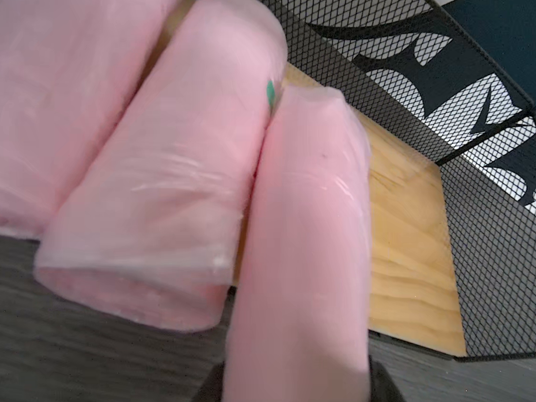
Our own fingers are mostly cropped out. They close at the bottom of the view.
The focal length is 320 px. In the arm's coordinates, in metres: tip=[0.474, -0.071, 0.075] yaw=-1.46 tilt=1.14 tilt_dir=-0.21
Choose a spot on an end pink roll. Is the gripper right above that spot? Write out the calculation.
End pink roll: pixel (296, 394)
Where the gripper would land: (290, 382)
Error right in the picture ≈ -0.014 m
Error up in the picture ≈ -0.005 m
Picture right, in the arm's axes = (cos(yaw), sin(yaw)) = (cos(-1.46), sin(-1.46)) = (0.111, -0.994)
Picture up, in the arm's axes = (-sin(yaw), cos(yaw)) = (0.994, 0.111)
Move = error right × picture right + error up × picture up = -0.014 × (0.111, -0.994) + (-0.005) × (0.994, 0.111) = (-0.007, 0.013) m
Goal = tip + move = (0.474, -0.071) + (-0.007, 0.013) = (0.467, -0.058) m
Length of the move = √((-0.007)² + 0.013²) = 0.015 m
Lined up (within 0.02 m)? 0.015 < 0.02, so yes
